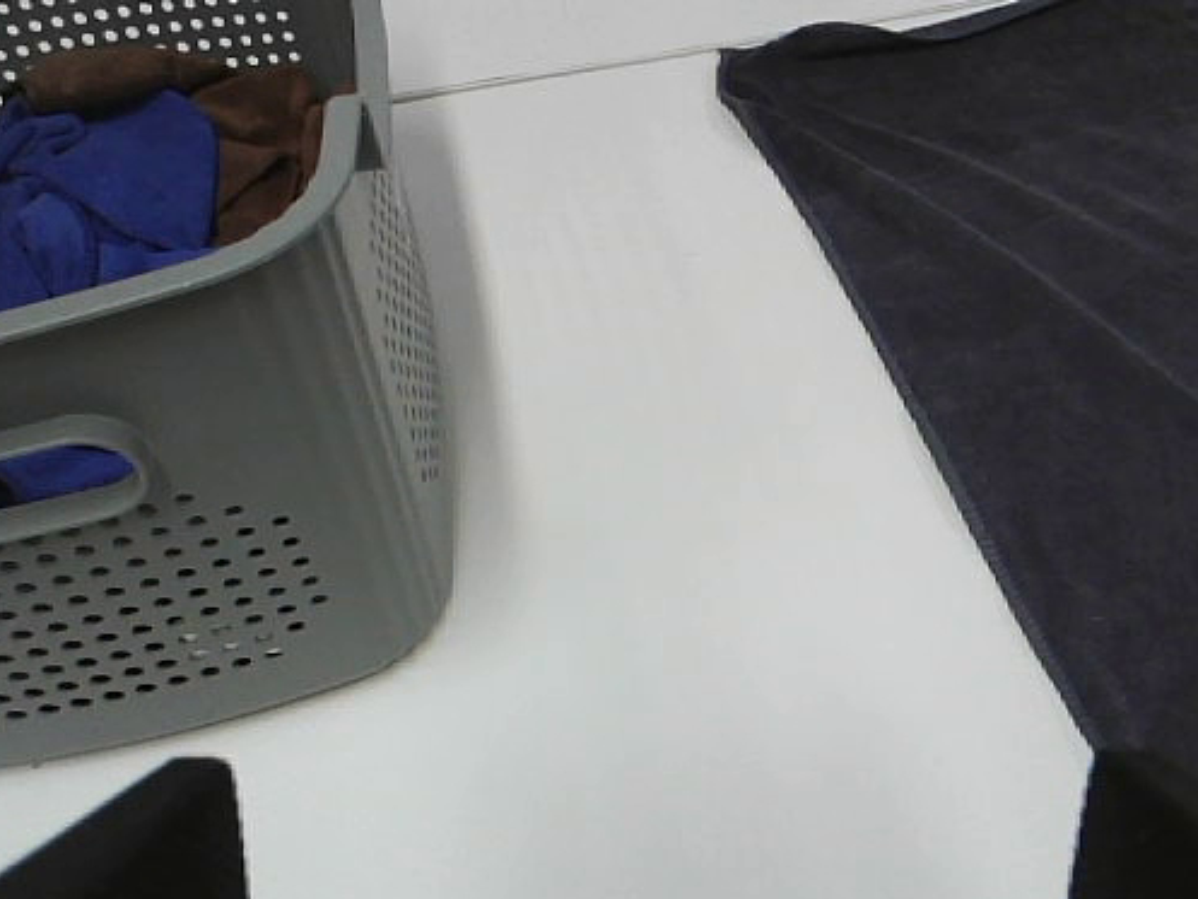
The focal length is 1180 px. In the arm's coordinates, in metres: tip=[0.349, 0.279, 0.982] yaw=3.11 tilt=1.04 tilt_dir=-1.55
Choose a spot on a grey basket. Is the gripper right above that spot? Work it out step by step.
Grey basket: pixel (254, 480)
Spot straight below the gripper: below the picture
Error right in the picture ≈ -0.121 m
Error up in the picture ≈ 0.168 m
Picture right, in the arm's axes = (cos(yaw), sin(yaw)) = (cos(3.11), sin(3.11)) = (-1.000, 0.032)
Picture up, in the arm's axes = (-sin(yaw), cos(yaw)) = (-0.032, -1.000)
Move = error right × picture right + error up × picture up = -0.121 × (-1.000, 0.032) + 0.168 × (-0.032, -1.000) = (0.116, -0.172) m
Target = tip + move = (0.349, 0.279) + (0.116, -0.172) = (0.465, 0.107) m
Distance to move = √(0.116² + (-0.172)²) = 0.207 m
Lined up (within 0.02 m)? 0.207 ≥ 0.02, so no
